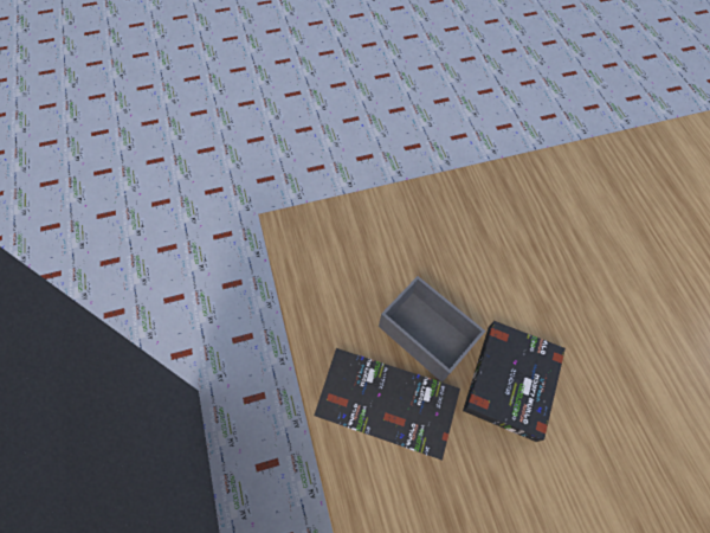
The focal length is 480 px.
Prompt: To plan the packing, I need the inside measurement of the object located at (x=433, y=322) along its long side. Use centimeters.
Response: 8.6 centimetres.

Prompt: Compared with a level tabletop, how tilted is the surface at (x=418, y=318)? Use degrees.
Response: 0°.

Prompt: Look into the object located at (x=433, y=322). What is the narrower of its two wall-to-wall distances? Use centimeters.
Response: 5.5 centimetres.

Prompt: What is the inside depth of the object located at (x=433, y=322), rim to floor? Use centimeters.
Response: 4.0 centimetres.

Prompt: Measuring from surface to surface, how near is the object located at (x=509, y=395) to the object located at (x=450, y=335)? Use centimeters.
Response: 0.8 centimetres.

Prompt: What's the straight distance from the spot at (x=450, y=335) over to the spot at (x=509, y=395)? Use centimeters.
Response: 8.7 centimetres.

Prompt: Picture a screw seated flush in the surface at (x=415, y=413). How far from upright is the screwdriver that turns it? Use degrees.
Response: 9°.

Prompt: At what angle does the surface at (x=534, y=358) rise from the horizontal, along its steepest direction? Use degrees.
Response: 0°.

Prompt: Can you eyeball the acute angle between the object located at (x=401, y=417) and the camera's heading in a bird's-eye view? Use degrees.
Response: 76°.

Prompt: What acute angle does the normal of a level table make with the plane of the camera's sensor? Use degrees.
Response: 65°.

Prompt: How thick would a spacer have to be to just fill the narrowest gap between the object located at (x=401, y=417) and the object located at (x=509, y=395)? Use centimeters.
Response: 0.9 centimetres.

